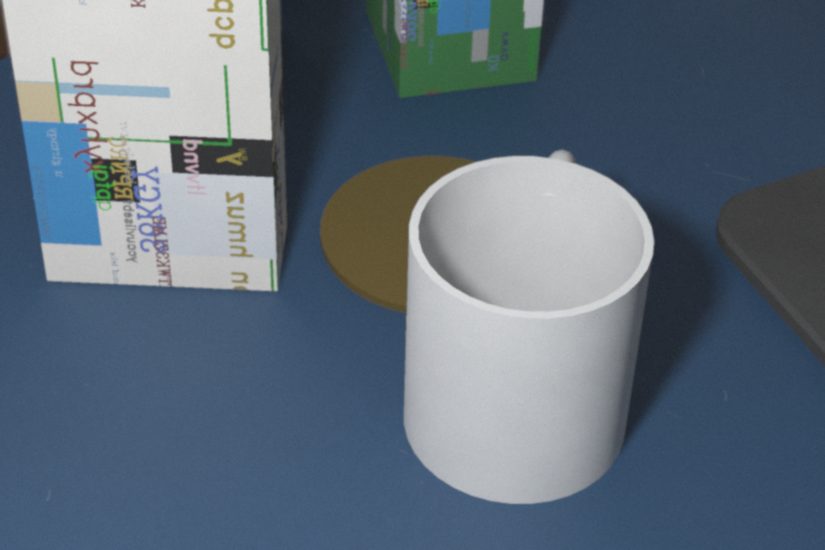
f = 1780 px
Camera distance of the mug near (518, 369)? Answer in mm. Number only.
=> 583
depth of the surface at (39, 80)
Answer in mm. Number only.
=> 639
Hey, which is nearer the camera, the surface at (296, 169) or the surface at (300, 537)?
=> surface at (300, 537)
